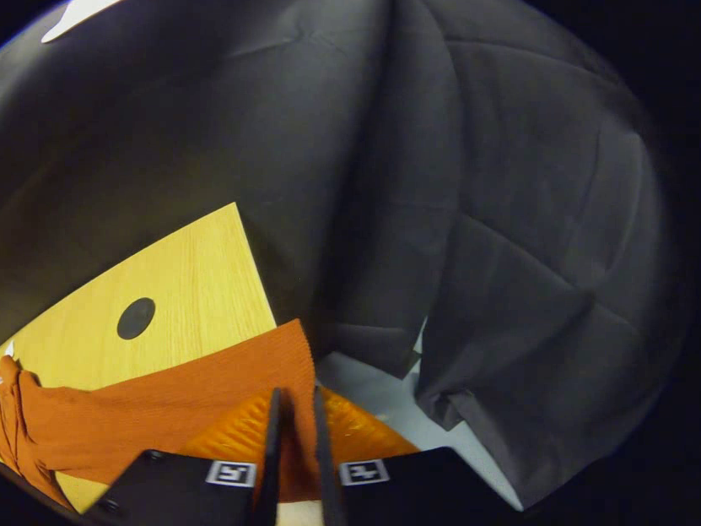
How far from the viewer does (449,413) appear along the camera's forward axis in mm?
558

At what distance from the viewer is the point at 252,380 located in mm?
138

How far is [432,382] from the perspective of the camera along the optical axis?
605mm

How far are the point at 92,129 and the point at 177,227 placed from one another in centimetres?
20.7

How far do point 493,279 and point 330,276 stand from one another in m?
0.30

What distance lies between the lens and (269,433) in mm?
82

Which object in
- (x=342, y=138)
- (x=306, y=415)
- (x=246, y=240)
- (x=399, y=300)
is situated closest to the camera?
(x=306, y=415)

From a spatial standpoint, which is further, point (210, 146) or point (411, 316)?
point (411, 316)

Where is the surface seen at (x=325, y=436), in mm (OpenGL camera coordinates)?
(-6, -73, -82)

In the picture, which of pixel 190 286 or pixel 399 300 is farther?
pixel 399 300

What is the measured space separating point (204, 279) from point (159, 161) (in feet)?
0.62

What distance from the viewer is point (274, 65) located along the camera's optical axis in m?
0.24

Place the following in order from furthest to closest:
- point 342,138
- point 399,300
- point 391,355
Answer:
point 391,355
point 399,300
point 342,138

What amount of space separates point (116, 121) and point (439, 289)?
0.63m

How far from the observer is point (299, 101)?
0.29 meters

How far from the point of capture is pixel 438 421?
0.59 m

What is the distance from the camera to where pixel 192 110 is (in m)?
0.23

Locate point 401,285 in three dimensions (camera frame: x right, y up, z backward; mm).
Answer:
(108, -53, -563)

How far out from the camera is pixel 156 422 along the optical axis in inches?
4.45

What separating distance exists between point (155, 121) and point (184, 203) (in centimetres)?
13.5

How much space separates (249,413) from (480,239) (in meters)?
0.44

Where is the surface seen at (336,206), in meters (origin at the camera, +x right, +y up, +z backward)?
(-0.020, 0.097, -0.406)
